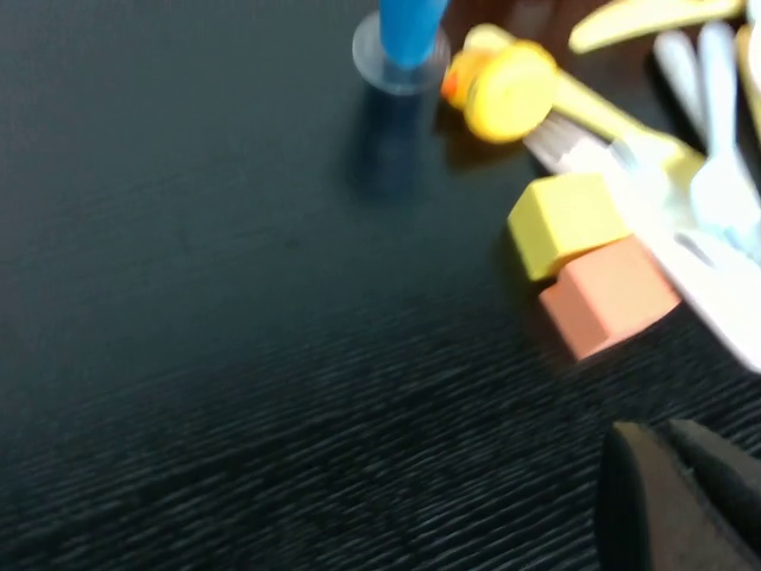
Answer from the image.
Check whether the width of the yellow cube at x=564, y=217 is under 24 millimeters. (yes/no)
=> No
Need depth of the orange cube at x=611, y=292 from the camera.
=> 297 millimeters
